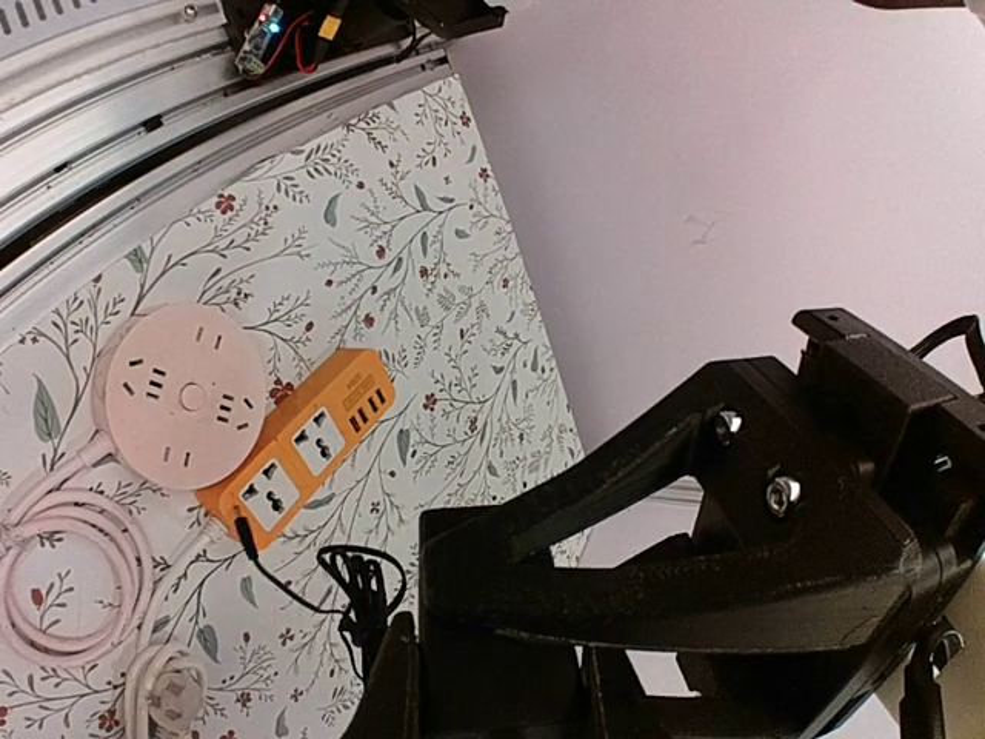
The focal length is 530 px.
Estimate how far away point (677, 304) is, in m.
0.625
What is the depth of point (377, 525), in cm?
41.3
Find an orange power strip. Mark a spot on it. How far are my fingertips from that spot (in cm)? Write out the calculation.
Where the fingertips would meet: pixel (500, 637), depth ≈ 9.3 cm
Orange power strip: pixel (310, 434), depth ≈ 31.6 cm
Ahead = object depth − fingertip depth = 31.6 − 9.3 = 22.3 cm
Right of the fingertips ≈ -11.8 cm
Down from the fingertips ≈ -1.0 cm
Total distance = √(ahead² + right² + down²) = √(22.3² + (-11.8)² + (-1.0)²) = 25.2 cm
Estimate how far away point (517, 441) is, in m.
0.615
